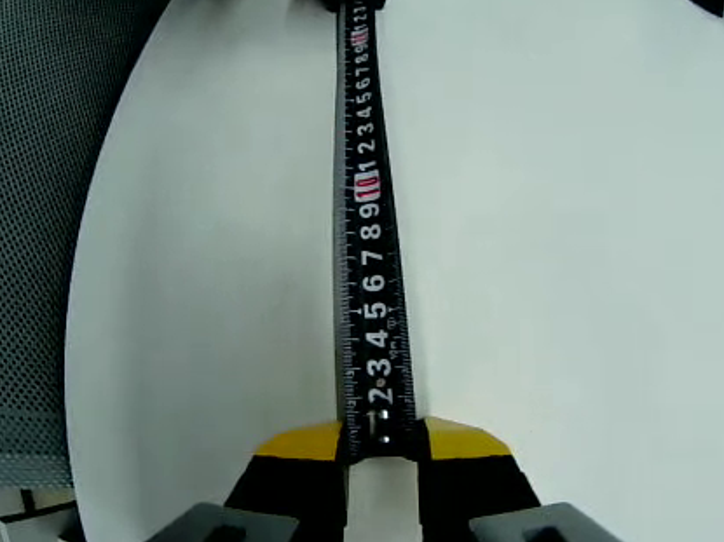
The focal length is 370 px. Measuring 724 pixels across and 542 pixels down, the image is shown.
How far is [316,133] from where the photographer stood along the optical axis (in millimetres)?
168

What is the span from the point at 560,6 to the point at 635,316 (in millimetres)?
230

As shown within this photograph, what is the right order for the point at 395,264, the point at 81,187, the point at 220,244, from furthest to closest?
the point at 81,187 > the point at 220,244 > the point at 395,264

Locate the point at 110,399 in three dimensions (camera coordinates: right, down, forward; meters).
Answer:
(-0.118, 0.063, 0.138)

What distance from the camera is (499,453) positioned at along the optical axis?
0.266 feet

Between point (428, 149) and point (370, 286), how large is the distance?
2.89 inches

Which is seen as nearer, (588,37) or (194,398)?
(194,398)

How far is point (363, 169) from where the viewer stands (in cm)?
14.9

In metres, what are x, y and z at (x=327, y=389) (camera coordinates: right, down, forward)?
(-0.013, 0.045, 0.136)

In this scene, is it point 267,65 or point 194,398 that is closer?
point 194,398

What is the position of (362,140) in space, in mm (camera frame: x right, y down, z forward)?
(0, -57, 154)

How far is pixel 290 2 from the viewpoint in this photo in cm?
20.3

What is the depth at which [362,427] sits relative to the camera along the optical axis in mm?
117

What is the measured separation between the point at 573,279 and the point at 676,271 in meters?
0.07

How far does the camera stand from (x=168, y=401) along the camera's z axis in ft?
0.45

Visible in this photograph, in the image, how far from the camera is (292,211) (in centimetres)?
15.7

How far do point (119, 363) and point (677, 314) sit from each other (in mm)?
269

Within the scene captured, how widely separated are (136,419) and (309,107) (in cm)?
17.2

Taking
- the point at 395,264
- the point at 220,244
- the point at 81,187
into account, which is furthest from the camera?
the point at 81,187

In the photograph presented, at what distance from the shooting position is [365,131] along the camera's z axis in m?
0.15

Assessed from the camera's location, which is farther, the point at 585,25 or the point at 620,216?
the point at 585,25

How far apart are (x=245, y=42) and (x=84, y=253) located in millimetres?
159

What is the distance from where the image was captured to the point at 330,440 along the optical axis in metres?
0.09
